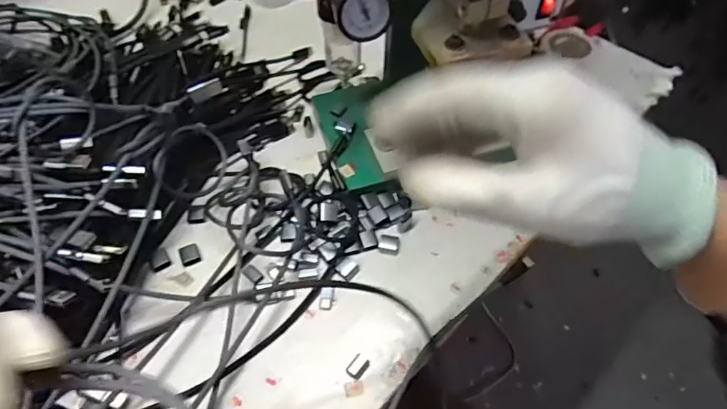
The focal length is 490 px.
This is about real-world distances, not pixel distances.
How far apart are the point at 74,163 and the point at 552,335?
3.507ft

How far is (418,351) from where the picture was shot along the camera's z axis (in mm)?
340

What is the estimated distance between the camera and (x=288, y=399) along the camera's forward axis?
0.322 m

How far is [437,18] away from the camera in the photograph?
0.348 metres

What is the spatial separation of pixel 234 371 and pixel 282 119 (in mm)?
235

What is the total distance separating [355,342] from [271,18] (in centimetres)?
39.4

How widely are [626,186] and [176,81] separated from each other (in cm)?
37.9

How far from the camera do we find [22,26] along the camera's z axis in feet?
1.703

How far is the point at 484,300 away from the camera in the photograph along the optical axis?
1.174m

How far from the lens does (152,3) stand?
57.8 centimetres

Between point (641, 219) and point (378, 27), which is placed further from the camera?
point (378, 27)

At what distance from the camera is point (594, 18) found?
1.142 meters

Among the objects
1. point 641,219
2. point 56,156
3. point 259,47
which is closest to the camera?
point 641,219

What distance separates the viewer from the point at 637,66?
0.519 metres

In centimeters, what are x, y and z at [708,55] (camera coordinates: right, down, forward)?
(60.1, -26.0, 85.8)

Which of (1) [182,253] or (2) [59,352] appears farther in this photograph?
(1) [182,253]

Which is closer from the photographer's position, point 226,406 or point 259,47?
point 226,406

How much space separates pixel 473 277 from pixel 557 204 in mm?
196

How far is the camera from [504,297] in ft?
3.928

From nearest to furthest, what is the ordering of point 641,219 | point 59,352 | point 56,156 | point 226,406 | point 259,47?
1. point 59,352
2. point 641,219
3. point 226,406
4. point 56,156
5. point 259,47

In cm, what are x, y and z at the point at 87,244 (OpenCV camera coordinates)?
(-18.3, 2.6, 32.7)

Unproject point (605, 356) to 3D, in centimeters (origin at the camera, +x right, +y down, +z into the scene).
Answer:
(52.2, 32.8, 106.2)

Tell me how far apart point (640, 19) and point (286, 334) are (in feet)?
2.816
